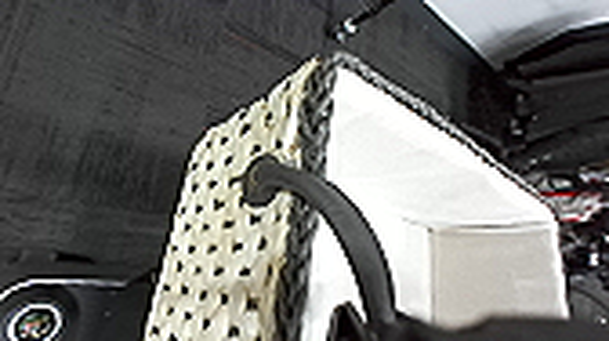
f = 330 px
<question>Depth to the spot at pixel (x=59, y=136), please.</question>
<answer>0.69 m.</answer>
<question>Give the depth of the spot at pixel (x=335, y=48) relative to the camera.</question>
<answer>1.28 m.</answer>
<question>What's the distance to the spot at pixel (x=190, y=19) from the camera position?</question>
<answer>0.91 m.</answer>
